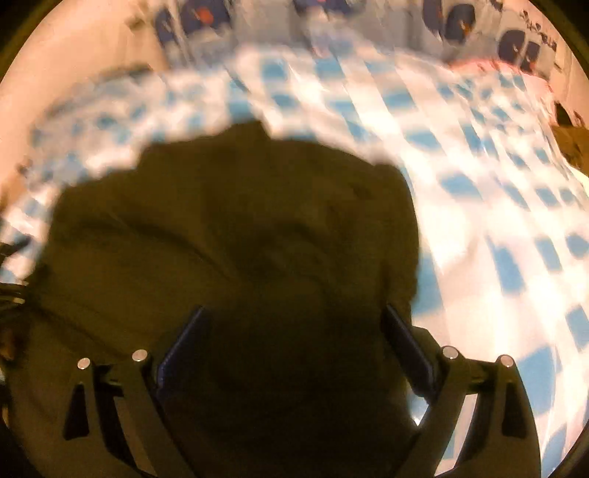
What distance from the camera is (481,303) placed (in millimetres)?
127

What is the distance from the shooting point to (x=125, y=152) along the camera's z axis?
412mm

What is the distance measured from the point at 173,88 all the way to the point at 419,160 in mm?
622

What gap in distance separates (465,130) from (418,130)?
113 mm

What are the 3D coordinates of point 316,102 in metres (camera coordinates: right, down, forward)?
(0.037, -0.248, 0.334)

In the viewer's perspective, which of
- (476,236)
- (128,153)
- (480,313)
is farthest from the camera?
(128,153)

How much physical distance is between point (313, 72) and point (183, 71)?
1.281 ft

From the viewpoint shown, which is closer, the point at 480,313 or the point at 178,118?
the point at 480,313

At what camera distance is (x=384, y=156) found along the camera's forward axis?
24.7 centimetres

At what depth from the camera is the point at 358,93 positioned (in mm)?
355

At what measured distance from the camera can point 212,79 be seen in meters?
0.434

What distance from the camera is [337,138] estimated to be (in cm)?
29.3

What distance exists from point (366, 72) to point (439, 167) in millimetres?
299

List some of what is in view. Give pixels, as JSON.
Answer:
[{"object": "jacket", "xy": [239, 228]}, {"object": "checked sheet", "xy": [496, 183]}]

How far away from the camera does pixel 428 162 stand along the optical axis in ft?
0.774

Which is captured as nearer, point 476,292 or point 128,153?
point 476,292

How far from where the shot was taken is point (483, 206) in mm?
183

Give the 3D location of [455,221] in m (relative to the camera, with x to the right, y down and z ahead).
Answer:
(0.153, -0.023, 0.177)
